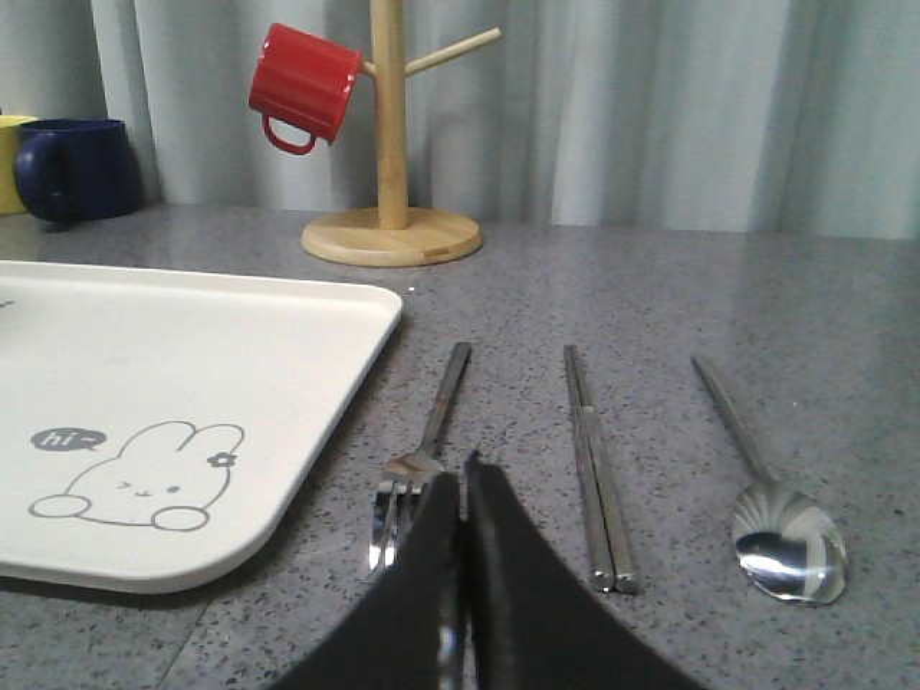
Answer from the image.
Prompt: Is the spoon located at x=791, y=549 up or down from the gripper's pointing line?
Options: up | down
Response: down

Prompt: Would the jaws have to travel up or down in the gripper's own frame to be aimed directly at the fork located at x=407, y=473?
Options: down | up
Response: down

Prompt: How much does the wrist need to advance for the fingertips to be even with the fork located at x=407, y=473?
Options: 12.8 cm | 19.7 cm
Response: 12.8 cm

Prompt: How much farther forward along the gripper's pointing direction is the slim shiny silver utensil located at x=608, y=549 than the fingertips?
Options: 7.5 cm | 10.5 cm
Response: 10.5 cm

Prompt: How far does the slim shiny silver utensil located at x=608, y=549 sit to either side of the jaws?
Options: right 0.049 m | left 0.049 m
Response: right 0.049 m

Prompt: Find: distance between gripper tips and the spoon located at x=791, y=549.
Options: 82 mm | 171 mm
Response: 171 mm

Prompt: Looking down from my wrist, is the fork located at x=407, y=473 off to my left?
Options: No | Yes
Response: Yes

